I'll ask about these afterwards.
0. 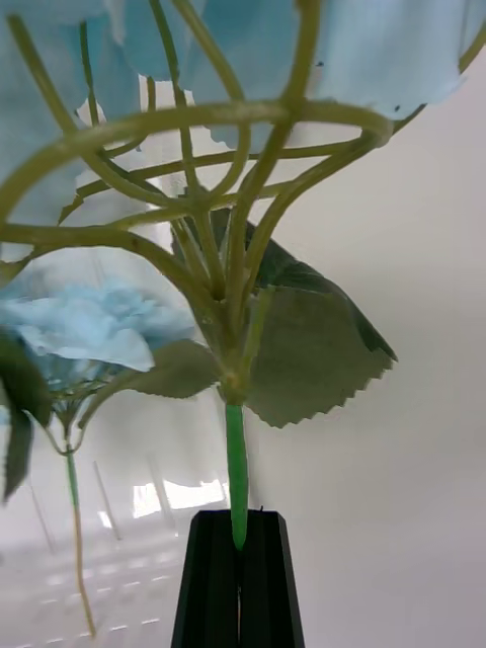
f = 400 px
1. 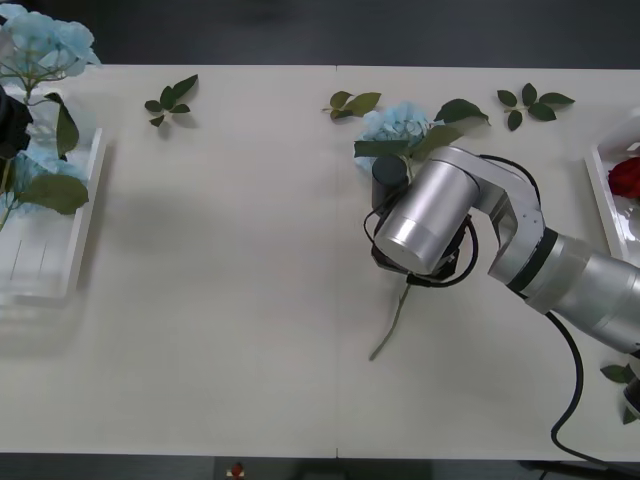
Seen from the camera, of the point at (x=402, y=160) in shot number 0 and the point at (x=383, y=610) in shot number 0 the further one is the point at (x=383, y=610) in shot number 0.
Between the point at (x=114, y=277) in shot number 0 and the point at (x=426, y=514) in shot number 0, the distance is 13.2 inches.
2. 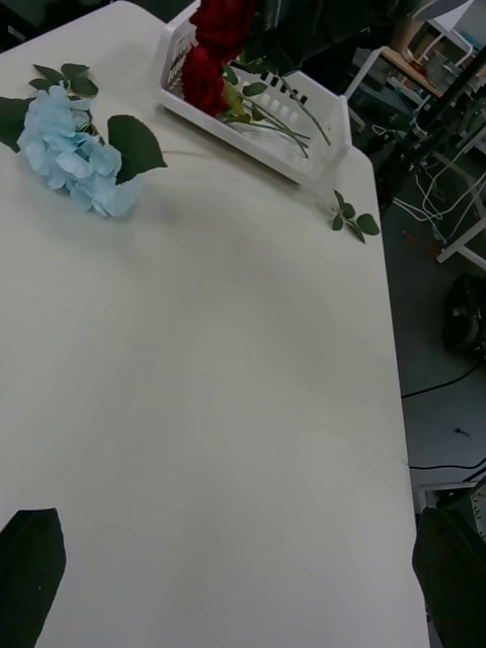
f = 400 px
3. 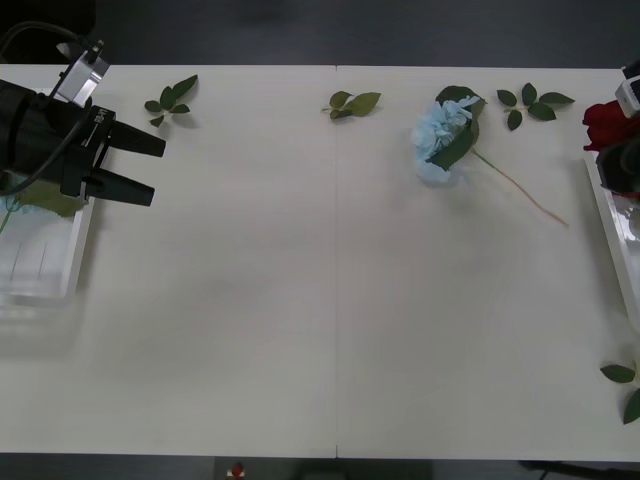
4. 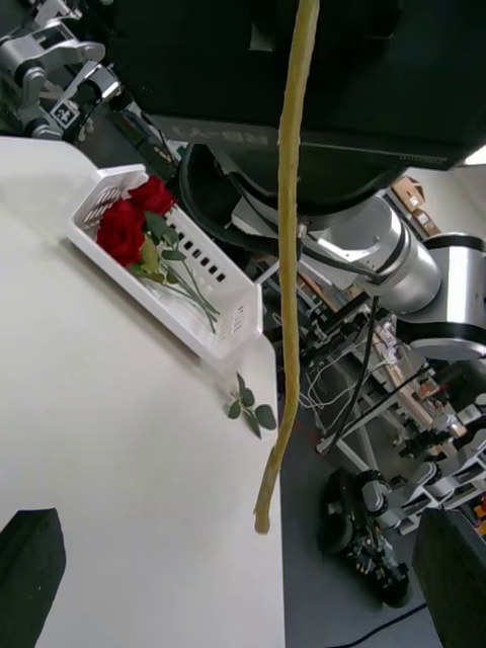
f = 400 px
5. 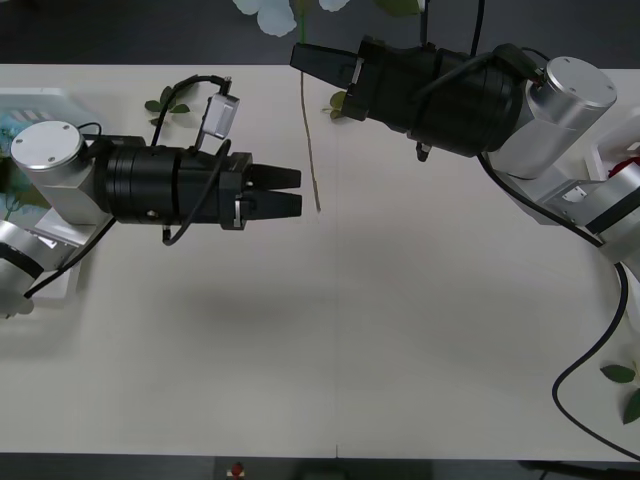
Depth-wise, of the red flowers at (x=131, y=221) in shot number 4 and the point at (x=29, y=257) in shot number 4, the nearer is the point at (x=29, y=257) in shot number 4.
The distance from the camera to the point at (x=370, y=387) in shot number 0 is 13.1 inches.
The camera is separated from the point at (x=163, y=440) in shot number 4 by 19.5 inches.
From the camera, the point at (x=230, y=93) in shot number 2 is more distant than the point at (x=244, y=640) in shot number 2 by 16.9 inches.
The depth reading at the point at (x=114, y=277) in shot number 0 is 12.4 inches.
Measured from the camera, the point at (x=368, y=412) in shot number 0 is 13.2 inches away.
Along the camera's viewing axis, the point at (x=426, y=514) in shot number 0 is 13.6 inches out.
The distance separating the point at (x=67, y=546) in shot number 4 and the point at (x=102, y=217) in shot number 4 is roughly 20.2 inches.
